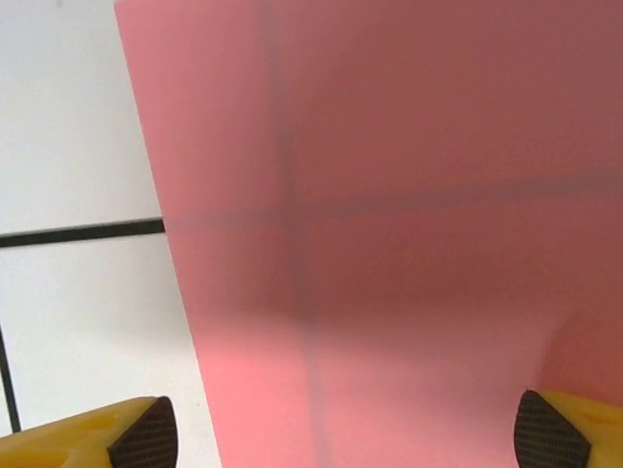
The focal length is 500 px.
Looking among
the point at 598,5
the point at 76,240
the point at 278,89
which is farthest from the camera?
the point at 76,240

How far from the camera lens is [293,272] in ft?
0.374

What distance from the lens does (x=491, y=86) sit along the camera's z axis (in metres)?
0.094

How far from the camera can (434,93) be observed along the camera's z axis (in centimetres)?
9.8

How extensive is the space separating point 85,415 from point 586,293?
0.092 metres

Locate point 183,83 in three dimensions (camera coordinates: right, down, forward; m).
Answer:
(-0.030, -0.035, 0.117)

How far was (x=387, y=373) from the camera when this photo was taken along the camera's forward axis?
0.110 metres

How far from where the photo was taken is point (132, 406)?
0.086 m

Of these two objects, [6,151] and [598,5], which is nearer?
[598,5]

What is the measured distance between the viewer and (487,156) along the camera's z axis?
96 mm

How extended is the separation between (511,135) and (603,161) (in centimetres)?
1.7

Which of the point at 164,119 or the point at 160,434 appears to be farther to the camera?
the point at 164,119

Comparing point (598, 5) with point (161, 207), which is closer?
point (598, 5)

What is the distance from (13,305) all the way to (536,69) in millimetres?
149

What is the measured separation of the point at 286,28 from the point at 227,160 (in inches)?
1.24

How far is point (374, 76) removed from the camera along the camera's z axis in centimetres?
10.1

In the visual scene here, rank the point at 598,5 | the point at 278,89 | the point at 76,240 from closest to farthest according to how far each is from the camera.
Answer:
the point at 598,5 < the point at 278,89 < the point at 76,240

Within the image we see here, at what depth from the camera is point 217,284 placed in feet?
0.400

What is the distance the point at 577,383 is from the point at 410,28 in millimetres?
77

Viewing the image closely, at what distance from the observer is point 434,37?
3.78 inches

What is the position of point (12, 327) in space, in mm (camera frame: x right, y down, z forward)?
(-88, 27, 150)

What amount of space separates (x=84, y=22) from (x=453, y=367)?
119 mm

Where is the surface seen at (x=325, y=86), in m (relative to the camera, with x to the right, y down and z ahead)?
(0.003, -0.031, 0.105)
